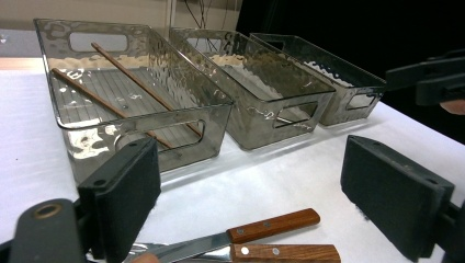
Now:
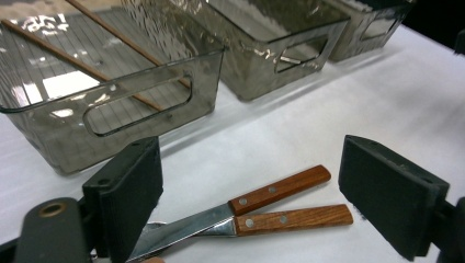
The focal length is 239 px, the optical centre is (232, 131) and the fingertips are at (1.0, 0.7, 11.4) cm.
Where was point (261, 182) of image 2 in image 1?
[257, 218]
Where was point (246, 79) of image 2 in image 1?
[248, 131]
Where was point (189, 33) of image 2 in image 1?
[204, 90]
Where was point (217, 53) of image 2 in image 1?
[226, 105]
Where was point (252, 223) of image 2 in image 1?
[248, 251]
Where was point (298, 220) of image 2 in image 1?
[290, 254]
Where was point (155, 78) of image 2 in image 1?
[170, 120]
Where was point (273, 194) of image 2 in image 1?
[267, 228]
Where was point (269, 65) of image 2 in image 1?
[268, 121]
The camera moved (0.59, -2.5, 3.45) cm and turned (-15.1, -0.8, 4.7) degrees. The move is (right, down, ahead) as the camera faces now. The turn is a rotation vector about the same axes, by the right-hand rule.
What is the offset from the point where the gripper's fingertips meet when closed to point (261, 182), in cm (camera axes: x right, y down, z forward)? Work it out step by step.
Same point in image 1: (257, 218)
Lens distortion: small
Without the rotation = (257, 218) rotated by (15.1, 0.8, -4.7) degrees = (263, 149)
Shift in y = 149 - 182 = -33 px
Pixels from centre = 149 - 131 = 18 px
Depth = (focal length × move down - pixels from centre × move ahead) / shift = (239 × (-2.5) - 18 × 3.45) / (-33) = (-597.5 - 62.1) / (-33) = -659.6 / (-33) = 20.0 cm
Right of the camera = (x - centre x) × depth / focal length = (261 - 232) × 20.0 / 239 = 2.4 cm
Down from the camera = (y - centre y) × depth / focal length = (182 - 131) × 20.0 / 239 = 4.3 cm
Offset = (right, down, depth) - fingertips = (2.4, 4.3, 20.0) - (1.0, 0.7, 11.4) = (1.4, 3.6, 8.6) cm
Is that point where the fingertips would close? no
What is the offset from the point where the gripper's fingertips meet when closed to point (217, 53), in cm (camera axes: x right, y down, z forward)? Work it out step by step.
Same point in image 1: (226, 105)
Lens distortion: small
Without the rotation = (226, 105) rotated by (15.1, 0.8, -4.7) degrees = (224, 38)
Shift in y = 38 - 53 = -15 px
Pixels from centre = 38 - 131 = -93 px
Depth = (focal length × move down - pixels from centre × move ahead) / shift = (239 × (-2.5) - (-93) × 3.45) / (-15) = (-597.5 - (-320.85)) / (-15) = -276.65 / (-15) = 18.4 cm
Right of the camera = (x - centre x) × depth / focal length = (217 - 232) × 18.4 / 239 = -1.2 cm
Down from the camera = (y - centre y) × depth / focal length = (53 - 131) × 18.4 / 239 = -6.0 cm
Offset = (right, down, depth) - fingertips = (-1.2, -6.0, 18.4) - (1.0, 0.7, 11.4) = (-2.2, -6.7, 7.0) cm
Is that point where the fingertips would close? no
